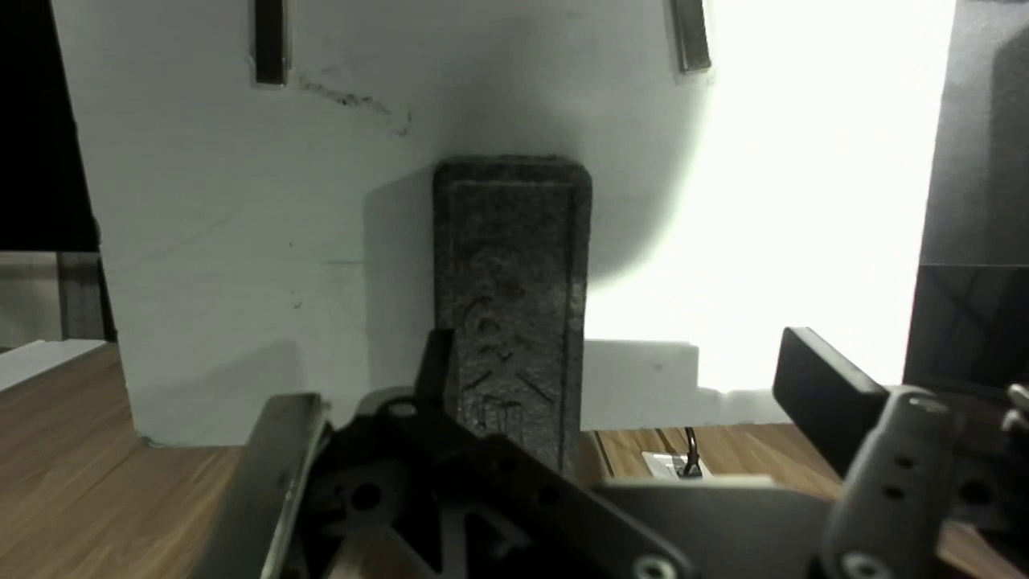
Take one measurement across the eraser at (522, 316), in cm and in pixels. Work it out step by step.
Real size ≈ 4.8 cm
Endpoints: (435, 316), (584, 316)
Apparent size = 584 − 435 = 149 px
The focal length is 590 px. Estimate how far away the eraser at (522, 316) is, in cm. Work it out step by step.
Distance from the camera = focal length × real size / apparent size = 590 × 4.8 / 149 = 19.0 cm
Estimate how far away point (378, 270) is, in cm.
21.4
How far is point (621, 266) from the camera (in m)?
0.213
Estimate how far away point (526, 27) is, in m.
0.196
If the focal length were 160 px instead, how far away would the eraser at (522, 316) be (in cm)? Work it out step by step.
Distance from the camera = focal length × real size / apparent size = 160 × 4.8 / 149 = 5.2 cm
